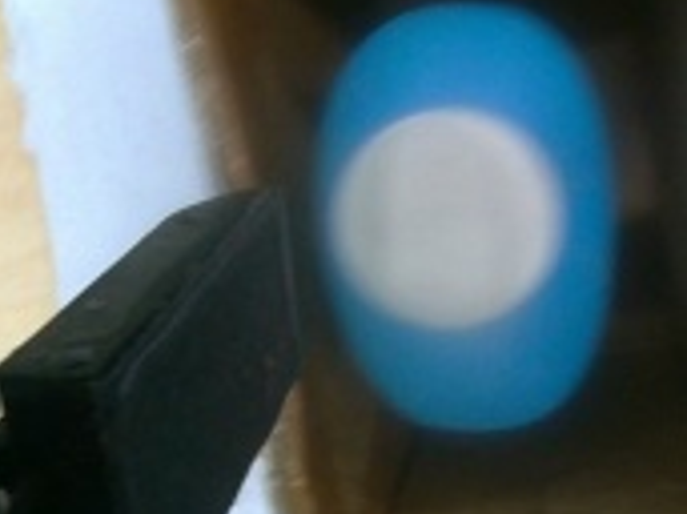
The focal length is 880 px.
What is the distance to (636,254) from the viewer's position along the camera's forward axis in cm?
30.5

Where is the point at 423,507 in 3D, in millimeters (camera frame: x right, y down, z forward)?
(21, 63, 226)

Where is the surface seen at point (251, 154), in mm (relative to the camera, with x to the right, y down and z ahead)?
(-17, -20, 172)

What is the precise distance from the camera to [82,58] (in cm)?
34.6

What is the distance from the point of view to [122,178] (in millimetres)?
353

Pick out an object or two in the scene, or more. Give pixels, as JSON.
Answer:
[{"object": "blue bottle", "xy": [468, 222]}]

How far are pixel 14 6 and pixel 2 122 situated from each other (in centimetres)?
4.6

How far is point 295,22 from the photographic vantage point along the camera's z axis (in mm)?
211

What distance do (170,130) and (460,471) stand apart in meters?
0.176

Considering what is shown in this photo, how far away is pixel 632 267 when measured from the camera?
1.006ft

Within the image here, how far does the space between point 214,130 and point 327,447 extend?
0.236ft

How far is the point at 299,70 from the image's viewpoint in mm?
210

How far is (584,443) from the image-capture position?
0.236 m

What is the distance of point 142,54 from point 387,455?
187 millimetres

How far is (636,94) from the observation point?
0.955 ft
